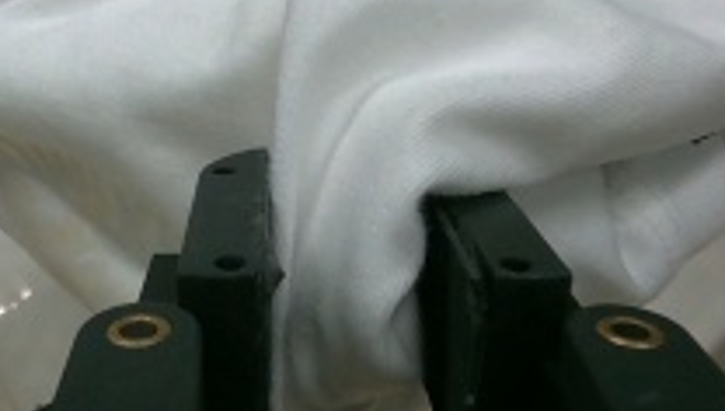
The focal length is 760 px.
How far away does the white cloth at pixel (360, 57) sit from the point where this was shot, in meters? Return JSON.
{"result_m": 0.094}
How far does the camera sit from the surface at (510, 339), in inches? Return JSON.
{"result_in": 3.1}
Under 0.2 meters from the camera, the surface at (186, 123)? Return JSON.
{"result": true}
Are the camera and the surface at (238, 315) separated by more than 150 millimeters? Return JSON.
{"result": false}
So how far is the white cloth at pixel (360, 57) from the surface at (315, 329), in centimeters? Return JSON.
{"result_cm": 3.4}
